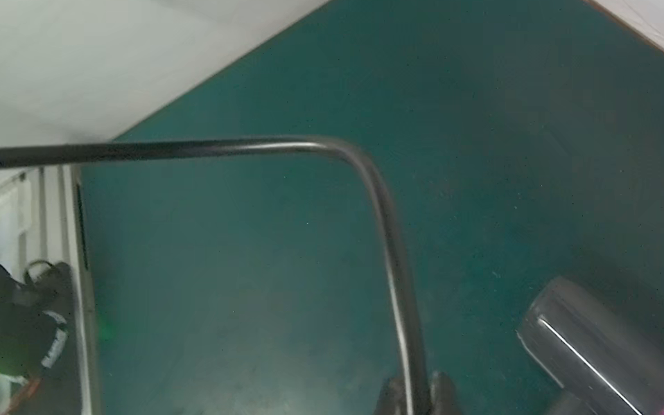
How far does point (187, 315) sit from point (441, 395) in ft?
1.768

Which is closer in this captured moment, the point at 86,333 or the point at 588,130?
the point at 588,130

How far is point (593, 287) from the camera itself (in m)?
0.419

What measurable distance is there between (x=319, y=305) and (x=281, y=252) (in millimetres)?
83

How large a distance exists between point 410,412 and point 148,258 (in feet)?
2.017

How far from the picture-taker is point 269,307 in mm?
549

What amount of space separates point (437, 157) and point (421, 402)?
486mm

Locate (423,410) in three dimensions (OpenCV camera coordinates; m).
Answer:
(0.017, 0.033, 0.086)

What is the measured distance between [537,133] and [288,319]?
34.0 centimetres

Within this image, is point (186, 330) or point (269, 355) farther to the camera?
point (186, 330)

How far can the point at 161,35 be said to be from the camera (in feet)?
2.427

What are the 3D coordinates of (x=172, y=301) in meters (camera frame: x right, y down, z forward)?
(-0.179, 0.097, 0.608)

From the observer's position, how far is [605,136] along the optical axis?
478 mm

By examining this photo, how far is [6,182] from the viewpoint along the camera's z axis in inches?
32.89

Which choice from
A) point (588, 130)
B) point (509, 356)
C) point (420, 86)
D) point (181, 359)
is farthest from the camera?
point (420, 86)

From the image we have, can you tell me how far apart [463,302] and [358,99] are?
30.5cm

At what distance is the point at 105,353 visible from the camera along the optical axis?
2.001ft

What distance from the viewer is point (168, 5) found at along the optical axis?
2.327ft

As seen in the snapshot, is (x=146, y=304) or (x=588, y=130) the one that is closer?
(x=588, y=130)

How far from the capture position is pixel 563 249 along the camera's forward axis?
0.445 m

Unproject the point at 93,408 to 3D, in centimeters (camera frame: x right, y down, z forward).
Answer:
(-24.4, 19.2, 57.8)

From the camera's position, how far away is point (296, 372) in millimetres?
503

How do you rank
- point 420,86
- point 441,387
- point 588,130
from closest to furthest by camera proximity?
point 441,387 → point 588,130 → point 420,86
